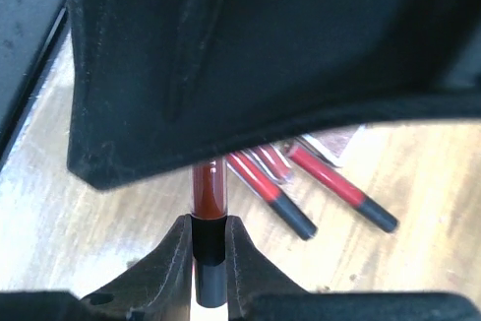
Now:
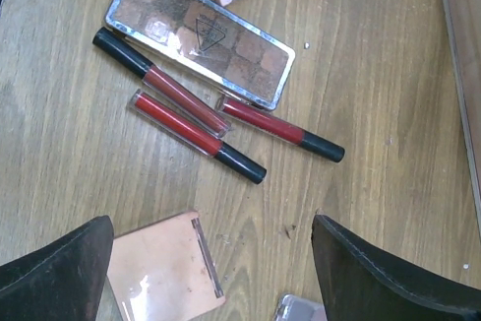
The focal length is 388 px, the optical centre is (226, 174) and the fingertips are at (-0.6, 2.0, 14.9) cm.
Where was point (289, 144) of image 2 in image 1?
[344, 204]
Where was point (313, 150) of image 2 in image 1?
[367, 215]
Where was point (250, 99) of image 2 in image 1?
[318, 151]
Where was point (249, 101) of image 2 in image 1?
[316, 152]
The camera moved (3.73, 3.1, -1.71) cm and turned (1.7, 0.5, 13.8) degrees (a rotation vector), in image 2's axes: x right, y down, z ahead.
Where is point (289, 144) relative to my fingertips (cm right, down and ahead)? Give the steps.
In image 1: (344, 204)
Lens distortion: small
With the camera's turn undone = (344, 204) rotated by (-1.7, -0.5, -13.8) degrees = (346, 187)
Parallax in x = 346 - 289 = 57 px
Pixels from centre = 346 - 226 = 120 px
Depth = (focal length * move right - pixels from centre * move ahead) / parallax = (388 * 3.73 - 120 * (-1.71)) / 57 = (1447.24 - (-205.2)) / 57 = 1652.44 / 57 = 29.0 cm
Right of the camera = (x - centre x) * depth / focal length = (289 - 226) * 29.0 / 388 = 4.7 cm
Down from the camera = (y - centre y) * depth / focal length = (144 - 174) * 29.0 / 388 = -2.2 cm
Offset = (right, down, depth) - fingertips = (4.7, -2.2, 29.0) - (-0.6, 2.0, 14.9) = (5.3, -4.2, 14.1) cm
Would closing now pinch that exact spot? no
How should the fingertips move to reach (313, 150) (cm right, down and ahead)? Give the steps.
In image 1: (367, 215)
Lens distortion: small
With the camera's turn undone = (367, 215) rotated by (-1.7, -0.5, -13.8) degrees = (371, 192)
Parallax in x = 371 - 313 = 58 px
Pixels from centre = 371 - 226 = 145 px
Depth = (focal length * move right - pixels from centre * move ahead) / parallax = (388 * 3.73 - 145 * (-1.71)) / 58 = (1447.24 - (-247.95)) / 58 = 1695.19 / 58 = 29.2 cm
Right of the camera = (x - centre x) * depth / focal length = (313 - 226) * 29.2 / 388 = 6.5 cm
Down from the camera = (y - centre y) * depth / focal length = (150 - 174) * 29.2 / 388 = -1.8 cm
Offset = (right, down, depth) - fingertips = (6.5, -1.8, 29.2) - (-0.6, 2.0, 14.9) = (7.1, -3.8, 14.3) cm
Would closing now pinch that exact spot? no
